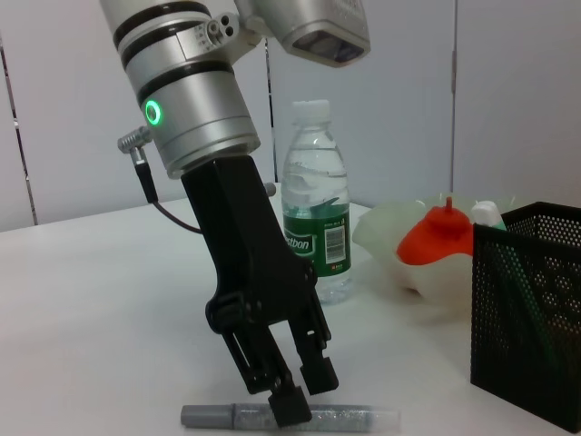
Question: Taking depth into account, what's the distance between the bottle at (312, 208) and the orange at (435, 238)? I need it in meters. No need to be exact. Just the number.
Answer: 0.12

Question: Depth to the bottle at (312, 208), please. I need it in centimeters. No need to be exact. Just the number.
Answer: 46

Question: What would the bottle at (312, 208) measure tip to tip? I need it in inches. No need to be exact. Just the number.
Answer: 7

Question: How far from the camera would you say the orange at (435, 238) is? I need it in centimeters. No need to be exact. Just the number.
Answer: 49

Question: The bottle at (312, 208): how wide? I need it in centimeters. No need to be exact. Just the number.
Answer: 6

